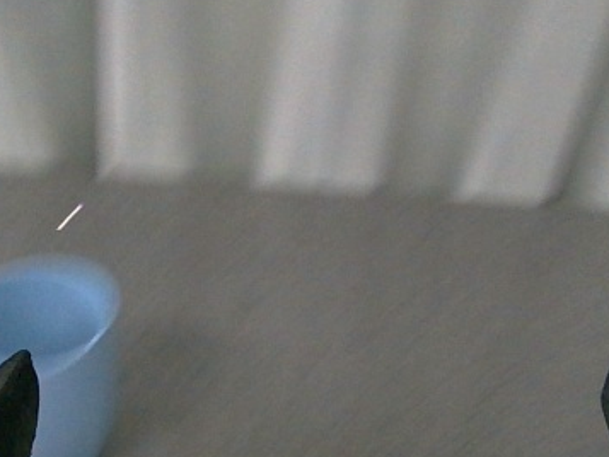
How far left/right must the TCP travel to sit in line with the blue cup? Answer in a sentence. Answer: Relative to the jaws, the side-to-side position of the blue cup is 11.5 centimeters to the left.
Along the approach vector, what's the offset from the TCP to the blue cup? Answer in a sentence. Answer: Projected onto the approach axis, the distance from the fingertips to the blue cup comes to 22.6 centimeters.
